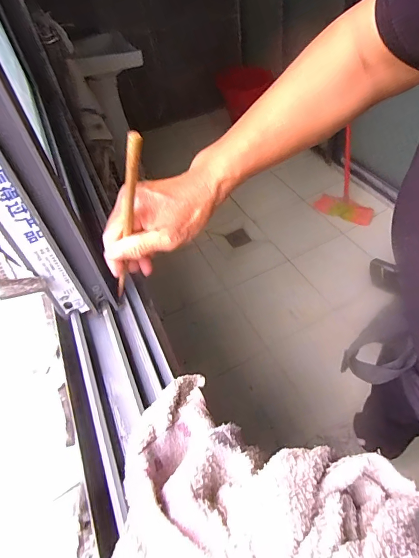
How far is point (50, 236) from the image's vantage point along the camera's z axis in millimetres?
325

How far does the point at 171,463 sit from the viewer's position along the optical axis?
0.283 m

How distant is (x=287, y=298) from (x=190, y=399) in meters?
1.110

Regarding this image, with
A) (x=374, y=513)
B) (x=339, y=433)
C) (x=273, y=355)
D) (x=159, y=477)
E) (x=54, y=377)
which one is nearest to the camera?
(x=374, y=513)

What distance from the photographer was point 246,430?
113.8cm

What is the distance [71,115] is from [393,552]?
1085 millimetres

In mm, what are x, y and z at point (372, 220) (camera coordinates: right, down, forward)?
(802, -297, 1589)

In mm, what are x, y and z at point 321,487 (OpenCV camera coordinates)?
(73, 125, 234)

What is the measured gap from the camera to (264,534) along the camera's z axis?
0.663 feet

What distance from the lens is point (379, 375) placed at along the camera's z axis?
0.313 metres

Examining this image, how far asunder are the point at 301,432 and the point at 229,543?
0.969 meters

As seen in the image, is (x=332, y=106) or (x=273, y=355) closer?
(x=332, y=106)

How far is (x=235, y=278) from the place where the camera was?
147.5cm

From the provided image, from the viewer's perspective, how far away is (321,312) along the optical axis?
1296 mm

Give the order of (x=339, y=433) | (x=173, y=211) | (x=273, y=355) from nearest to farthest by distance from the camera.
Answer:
1. (x=173, y=211)
2. (x=339, y=433)
3. (x=273, y=355)

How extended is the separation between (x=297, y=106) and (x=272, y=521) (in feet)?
0.992

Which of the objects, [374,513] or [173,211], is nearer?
[374,513]

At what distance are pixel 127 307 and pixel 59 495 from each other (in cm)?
17.1

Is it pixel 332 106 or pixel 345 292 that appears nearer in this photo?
pixel 332 106

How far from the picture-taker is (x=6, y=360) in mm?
397

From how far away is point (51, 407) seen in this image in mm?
357

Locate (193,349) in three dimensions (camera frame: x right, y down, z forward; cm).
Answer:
(-4.2, 23.5, 133.3)

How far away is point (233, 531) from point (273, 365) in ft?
3.495
